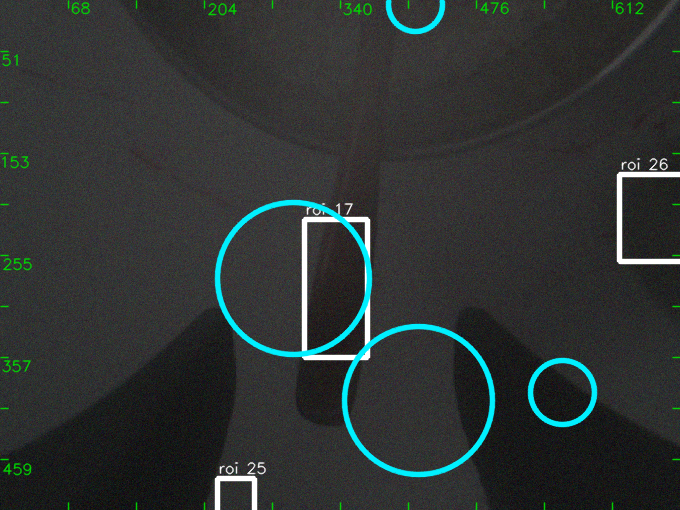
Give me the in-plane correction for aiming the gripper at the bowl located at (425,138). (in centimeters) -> Right 2.1 cm and up 4.9 cm.
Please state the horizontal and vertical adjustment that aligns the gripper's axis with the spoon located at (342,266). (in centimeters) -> Left 0.0 cm and up 2.3 cm.
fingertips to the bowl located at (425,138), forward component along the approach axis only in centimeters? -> 3.3 cm.
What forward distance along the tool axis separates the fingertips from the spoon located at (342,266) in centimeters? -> 1.2 cm.
